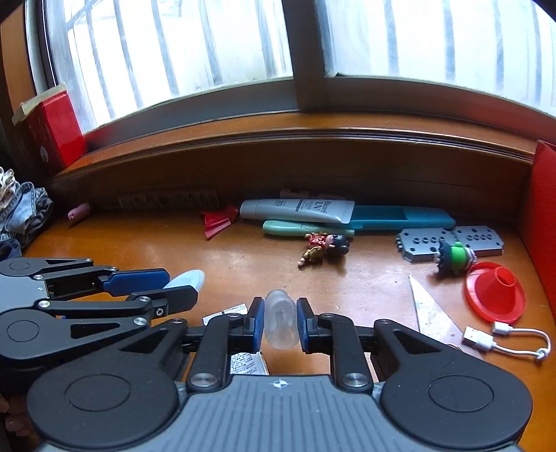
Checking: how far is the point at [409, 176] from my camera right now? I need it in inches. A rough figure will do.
10 in
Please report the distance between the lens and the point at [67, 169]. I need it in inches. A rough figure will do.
17 in
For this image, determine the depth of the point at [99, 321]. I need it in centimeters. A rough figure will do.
9 cm
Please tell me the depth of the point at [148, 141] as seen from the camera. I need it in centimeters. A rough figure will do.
37 cm
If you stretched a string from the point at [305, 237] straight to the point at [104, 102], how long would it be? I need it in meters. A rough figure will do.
0.71 m
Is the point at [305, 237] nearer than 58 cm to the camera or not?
Yes
